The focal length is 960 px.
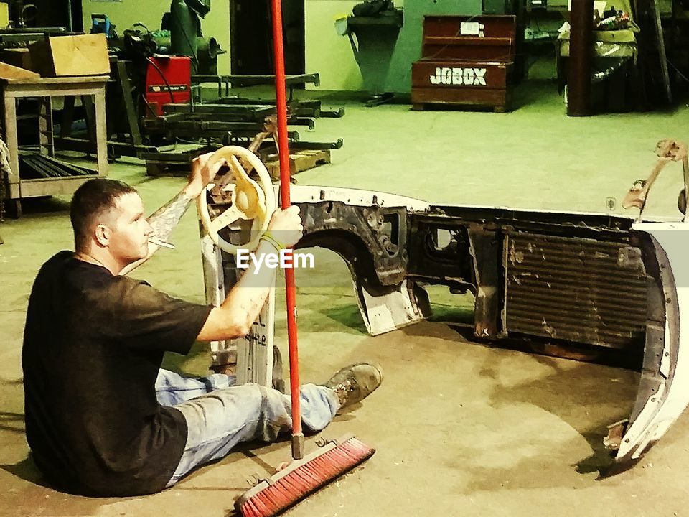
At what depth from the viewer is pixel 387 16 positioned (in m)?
13.1

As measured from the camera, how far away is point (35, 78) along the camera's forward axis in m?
6.88

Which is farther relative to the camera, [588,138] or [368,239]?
[588,138]

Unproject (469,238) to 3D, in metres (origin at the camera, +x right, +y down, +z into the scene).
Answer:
(0.56, -0.09, 4.27)

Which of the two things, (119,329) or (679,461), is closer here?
(119,329)

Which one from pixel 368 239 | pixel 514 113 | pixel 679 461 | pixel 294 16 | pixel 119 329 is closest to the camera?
pixel 119 329

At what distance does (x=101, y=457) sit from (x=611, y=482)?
5.27ft

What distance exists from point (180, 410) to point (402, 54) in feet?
36.1

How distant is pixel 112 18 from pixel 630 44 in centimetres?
819

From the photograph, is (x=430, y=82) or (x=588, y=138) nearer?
(x=588, y=138)

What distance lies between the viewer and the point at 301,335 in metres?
4.52

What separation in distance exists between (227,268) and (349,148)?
5.81 metres

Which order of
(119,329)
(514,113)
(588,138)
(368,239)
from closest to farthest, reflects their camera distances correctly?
1. (119,329)
2. (368,239)
3. (588,138)
4. (514,113)

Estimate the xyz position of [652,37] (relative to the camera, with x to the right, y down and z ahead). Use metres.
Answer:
(3.95, -2.83, 12.23)

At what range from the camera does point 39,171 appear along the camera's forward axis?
7384 mm

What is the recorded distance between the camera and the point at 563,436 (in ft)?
11.3

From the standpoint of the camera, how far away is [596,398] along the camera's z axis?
3779 millimetres

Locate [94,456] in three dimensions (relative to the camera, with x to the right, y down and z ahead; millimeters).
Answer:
(-737, 583, 2833)

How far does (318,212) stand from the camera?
13.5ft

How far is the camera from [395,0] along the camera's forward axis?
13539mm

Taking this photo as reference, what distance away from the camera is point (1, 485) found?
122 inches

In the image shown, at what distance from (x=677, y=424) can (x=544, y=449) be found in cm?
57

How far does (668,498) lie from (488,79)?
966 centimetres
